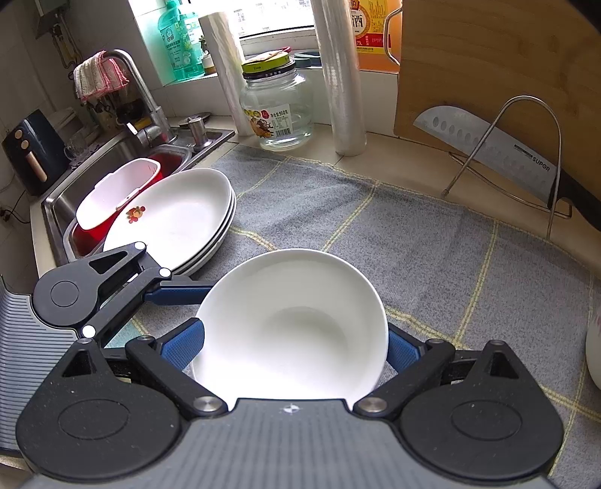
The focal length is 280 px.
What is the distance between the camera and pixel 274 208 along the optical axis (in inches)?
13.46

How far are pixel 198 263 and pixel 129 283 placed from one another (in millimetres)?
126

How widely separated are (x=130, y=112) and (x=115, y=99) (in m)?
0.14

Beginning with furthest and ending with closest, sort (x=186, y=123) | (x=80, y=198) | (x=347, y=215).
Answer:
(x=80, y=198) > (x=186, y=123) > (x=347, y=215)

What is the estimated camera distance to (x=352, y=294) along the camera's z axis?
0.15 meters

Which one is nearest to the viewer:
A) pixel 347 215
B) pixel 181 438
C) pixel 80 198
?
pixel 181 438

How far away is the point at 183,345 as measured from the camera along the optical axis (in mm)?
110

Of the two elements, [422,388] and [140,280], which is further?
[140,280]

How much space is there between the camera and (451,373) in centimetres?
7.7

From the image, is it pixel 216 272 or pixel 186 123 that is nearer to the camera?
pixel 216 272

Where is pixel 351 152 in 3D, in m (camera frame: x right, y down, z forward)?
(0.088, -0.154, 0.384)

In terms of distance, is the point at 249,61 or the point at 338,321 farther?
the point at 249,61

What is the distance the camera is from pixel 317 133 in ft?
1.48

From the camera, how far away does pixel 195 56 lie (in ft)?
1.82

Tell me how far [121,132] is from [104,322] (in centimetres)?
100.2

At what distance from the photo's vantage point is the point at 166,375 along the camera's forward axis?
6.7 cm

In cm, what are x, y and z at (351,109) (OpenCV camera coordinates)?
(8.3, -20.0, 33.5)

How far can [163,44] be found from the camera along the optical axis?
0.55 metres

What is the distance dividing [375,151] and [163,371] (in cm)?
40.6

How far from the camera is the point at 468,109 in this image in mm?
226

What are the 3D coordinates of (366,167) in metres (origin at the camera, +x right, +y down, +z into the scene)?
(0.105, -0.125, 0.364)

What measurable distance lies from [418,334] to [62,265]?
56.2 centimetres

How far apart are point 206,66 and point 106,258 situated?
24.59 inches
